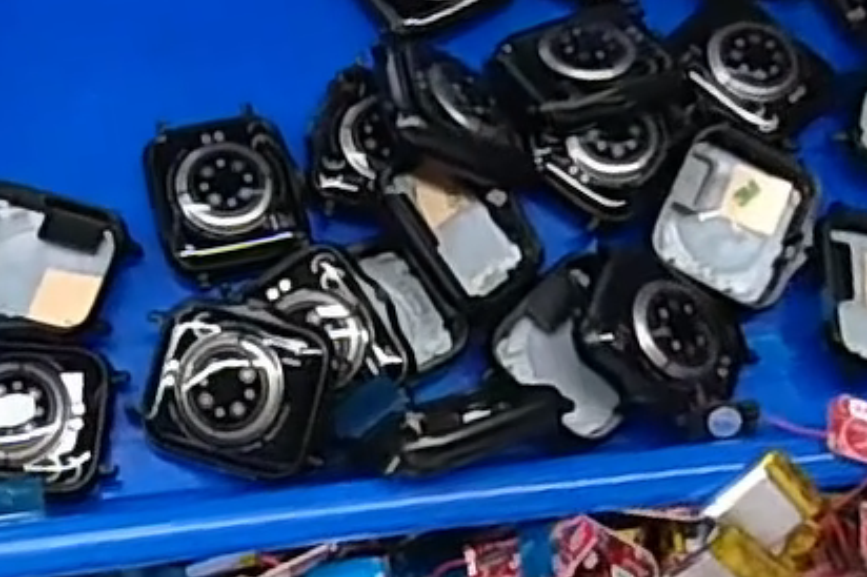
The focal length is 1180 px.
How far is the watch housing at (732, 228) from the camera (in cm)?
30.1
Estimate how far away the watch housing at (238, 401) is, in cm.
26.4
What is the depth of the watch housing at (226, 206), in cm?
29.0
